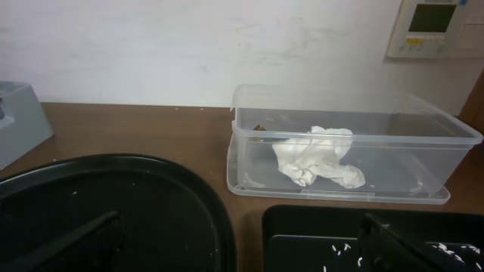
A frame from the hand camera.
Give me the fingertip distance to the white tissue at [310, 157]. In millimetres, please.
The straight-line distance between the gripper tips and the white tissue at [310, 157] is 261mm.

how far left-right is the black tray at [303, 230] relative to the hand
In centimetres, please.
To line the gripper up with the black tray at [303, 230], it needs to move 7cm to the right.

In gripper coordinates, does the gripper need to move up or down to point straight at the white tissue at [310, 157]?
To aim directly at the white tissue at [310, 157], the end effector must shift, in its own frame, down.

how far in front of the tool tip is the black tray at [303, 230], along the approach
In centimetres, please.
Along the tool axis, the black tray at [303, 230] sits beyond the tool tip by 14cm.

